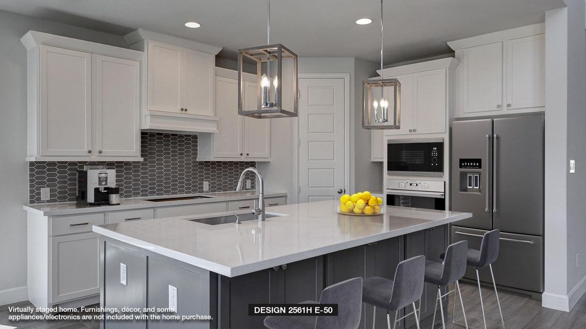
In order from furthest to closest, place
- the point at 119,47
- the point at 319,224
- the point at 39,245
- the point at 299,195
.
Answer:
the point at 299,195, the point at 119,47, the point at 39,245, the point at 319,224

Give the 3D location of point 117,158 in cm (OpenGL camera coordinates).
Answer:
(-173, 6, -399)

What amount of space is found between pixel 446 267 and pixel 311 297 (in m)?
0.84

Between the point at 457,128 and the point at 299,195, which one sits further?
the point at 299,195

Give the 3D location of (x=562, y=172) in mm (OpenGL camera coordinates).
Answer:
(2382, -70, -3586)

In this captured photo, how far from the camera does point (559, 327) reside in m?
3.21

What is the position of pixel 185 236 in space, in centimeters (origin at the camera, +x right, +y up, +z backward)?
(-57, -38, -215)

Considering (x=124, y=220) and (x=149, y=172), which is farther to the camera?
(x=149, y=172)

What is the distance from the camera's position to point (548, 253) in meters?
3.70

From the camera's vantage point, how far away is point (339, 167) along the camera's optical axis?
5.26m

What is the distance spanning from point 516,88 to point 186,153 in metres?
3.72

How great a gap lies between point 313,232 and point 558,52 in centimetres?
294

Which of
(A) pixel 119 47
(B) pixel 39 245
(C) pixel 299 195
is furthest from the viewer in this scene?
(C) pixel 299 195

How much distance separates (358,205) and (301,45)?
247 centimetres

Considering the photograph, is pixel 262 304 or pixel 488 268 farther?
pixel 488 268

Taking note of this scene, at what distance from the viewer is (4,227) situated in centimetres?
367

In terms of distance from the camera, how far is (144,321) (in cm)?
218

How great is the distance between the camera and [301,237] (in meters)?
2.18

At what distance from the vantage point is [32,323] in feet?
10.8

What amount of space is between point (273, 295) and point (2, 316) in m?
2.71

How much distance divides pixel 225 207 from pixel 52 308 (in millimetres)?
1903

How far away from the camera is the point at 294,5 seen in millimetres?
3527

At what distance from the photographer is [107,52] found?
391 centimetres
